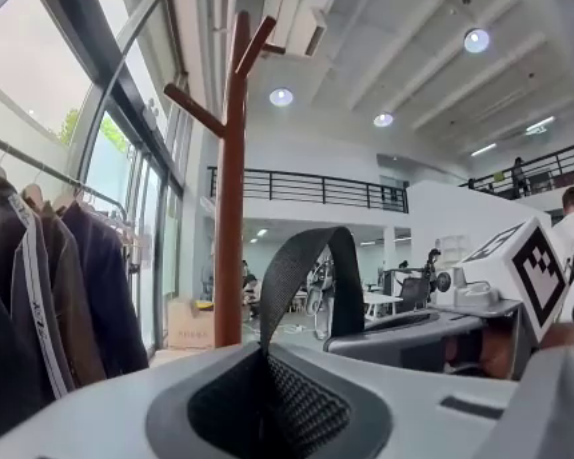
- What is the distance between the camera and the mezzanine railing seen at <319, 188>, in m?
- I'd say 5.13 metres.
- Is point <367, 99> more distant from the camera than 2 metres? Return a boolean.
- True
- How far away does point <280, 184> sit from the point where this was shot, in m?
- About 4.88 metres.
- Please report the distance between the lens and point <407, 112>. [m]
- Around 5.37 metres.
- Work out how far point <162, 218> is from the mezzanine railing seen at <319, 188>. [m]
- roughly 3.80 metres
